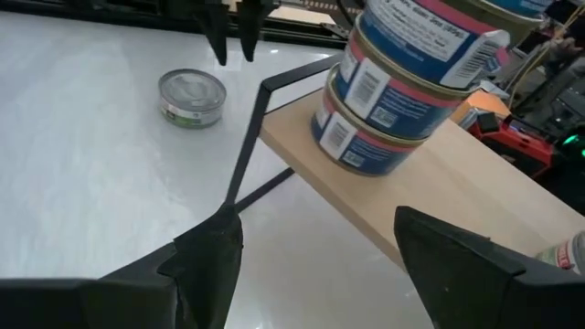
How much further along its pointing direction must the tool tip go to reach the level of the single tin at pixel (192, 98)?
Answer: The single tin at pixel (192, 98) lies ahead of the gripper tips, along the gripper axis, by 313 millimeters.
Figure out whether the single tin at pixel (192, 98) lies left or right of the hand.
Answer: In this image, the single tin at pixel (192, 98) sits on the gripper's left.
